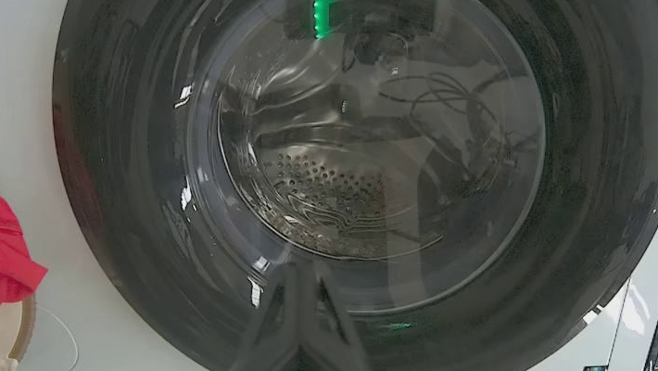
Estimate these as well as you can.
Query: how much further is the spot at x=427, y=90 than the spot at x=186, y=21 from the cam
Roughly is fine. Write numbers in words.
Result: Forty-seven millimetres.
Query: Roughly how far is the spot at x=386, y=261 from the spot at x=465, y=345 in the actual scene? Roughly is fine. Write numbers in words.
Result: Ninety-five millimetres.
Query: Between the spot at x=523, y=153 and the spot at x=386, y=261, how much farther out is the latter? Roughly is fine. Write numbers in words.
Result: Fifty-four millimetres.
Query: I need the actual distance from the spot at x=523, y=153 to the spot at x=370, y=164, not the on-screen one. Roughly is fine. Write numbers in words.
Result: One hundred twenty-one millimetres.
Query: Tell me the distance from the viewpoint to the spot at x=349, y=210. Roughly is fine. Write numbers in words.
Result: Four hundred six millimetres.
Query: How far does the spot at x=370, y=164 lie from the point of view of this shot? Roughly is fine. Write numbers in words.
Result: Three hundred ninety millimetres.
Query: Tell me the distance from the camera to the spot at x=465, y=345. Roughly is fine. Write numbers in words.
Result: Three hundred seventy-eight millimetres.
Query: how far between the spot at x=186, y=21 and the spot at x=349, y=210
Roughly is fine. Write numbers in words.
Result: Two hundred four millimetres.
